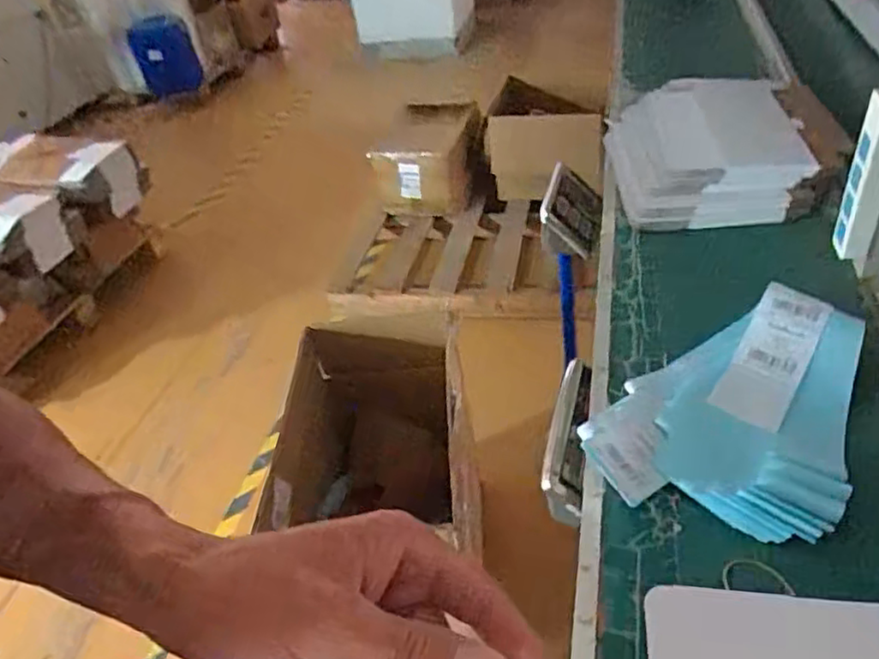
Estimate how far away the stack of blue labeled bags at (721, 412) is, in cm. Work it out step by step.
Edge pixels: (578, 428), (846, 426)
Real size ≈ 31.5 cm
Apparent size = √((846 - 578)² + (428 - 426)²) = 268 px
Focal length ≈ 660 px
Distance = focal length · real size / apparent size = 660 · 31.5 / 268 = 77.6 cm
